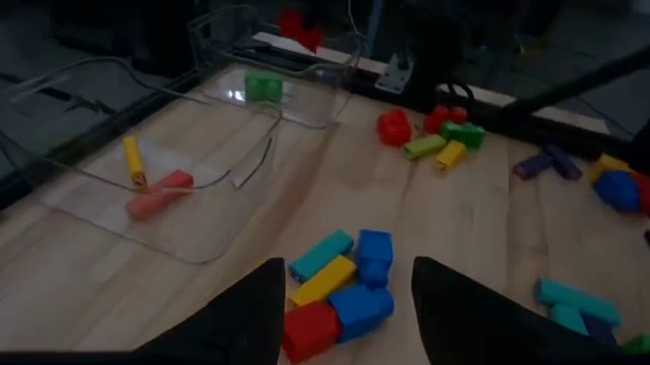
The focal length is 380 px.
Does moving the red block near (312, 321) rightward, as the camera sees it, eat into the gap between it and the green block near (645, 343)? yes
If this photo were mirrored horizontally, would the long yellow block near (333, 277) appear to the right or left of the green block near (645, 343)? right
Which of the green block near (645, 343) or the long yellow block near (333, 277) has the larger y coordinate if y increases downward in the image? the green block
